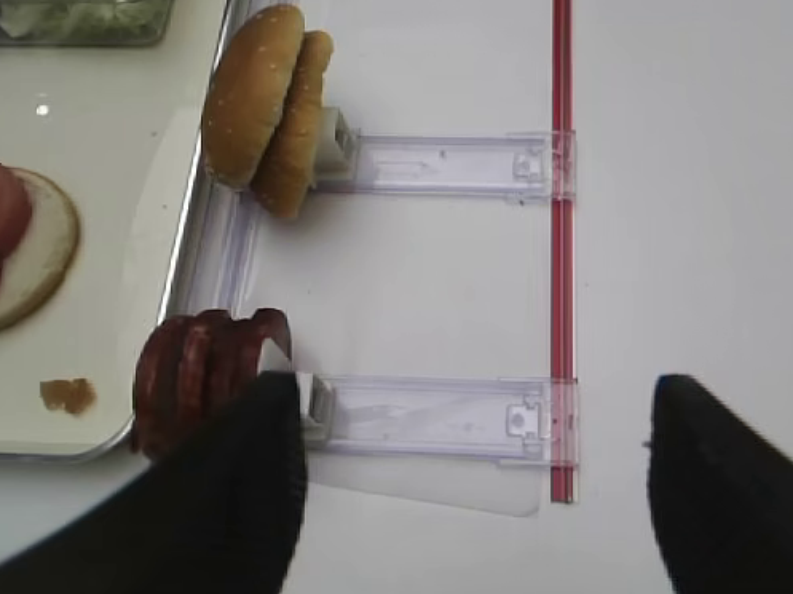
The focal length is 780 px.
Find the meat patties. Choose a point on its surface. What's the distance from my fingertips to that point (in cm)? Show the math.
Where the fingertips would meet: at (477, 434), depth ≈ 11.9 cm
Meat patties: at (195, 371), depth ≈ 30.7 cm
Ahead = object depth - fingertip depth = 30.7 - 11.9 = 18.8 cm
Right of the fingertips ≈ -11.1 cm
Down from the fingertips ≈ 2.7 cm
Distance = sqrt(ahead^2 + right^2 + down^2) = sqrt(18.8^2 + (-11.1)^2 + 2.7^2) = 22.0 cm
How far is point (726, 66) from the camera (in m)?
0.43
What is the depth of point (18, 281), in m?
0.38
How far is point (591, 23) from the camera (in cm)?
44.4
